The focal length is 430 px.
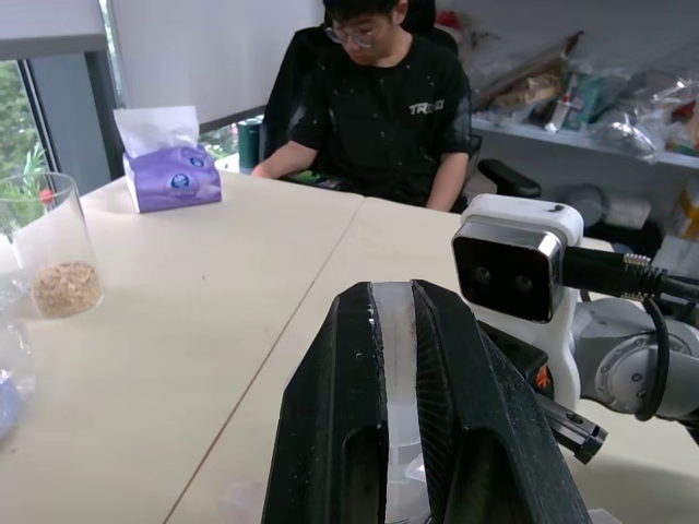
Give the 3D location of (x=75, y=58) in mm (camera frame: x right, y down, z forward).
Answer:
(-542, -407, 833)

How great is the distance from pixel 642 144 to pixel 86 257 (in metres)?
1.492

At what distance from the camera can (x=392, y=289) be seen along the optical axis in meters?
0.096

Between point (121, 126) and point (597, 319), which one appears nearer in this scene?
point (597, 319)

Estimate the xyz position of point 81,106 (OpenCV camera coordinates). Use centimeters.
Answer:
(-55.3, -32.5, 86.8)

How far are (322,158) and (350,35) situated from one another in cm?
31.5

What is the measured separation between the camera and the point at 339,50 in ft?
3.536

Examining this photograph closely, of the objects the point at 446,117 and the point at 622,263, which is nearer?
the point at 622,263

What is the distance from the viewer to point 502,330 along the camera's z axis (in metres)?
0.186

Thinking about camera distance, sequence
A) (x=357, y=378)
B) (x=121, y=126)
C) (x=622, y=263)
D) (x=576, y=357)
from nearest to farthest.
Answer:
(x=357, y=378) → (x=622, y=263) → (x=576, y=357) → (x=121, y=126)

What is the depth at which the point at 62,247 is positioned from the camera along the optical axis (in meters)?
0.381

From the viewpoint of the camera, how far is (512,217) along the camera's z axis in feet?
0.529

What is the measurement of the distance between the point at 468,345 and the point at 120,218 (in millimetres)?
612

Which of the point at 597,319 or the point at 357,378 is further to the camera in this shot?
the point at 597,319

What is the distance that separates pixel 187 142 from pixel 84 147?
0.451 metres

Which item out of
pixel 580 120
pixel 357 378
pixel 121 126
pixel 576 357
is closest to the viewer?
pixel 357 378

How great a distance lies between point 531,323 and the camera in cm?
17.8

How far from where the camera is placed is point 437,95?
1059 mm

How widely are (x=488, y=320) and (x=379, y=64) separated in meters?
1.002

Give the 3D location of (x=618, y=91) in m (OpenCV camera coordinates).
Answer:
(0.861, -0.560, 1.366)

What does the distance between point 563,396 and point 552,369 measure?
0.012 metres

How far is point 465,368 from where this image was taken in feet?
0.215

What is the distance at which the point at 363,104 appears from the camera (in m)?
1.086
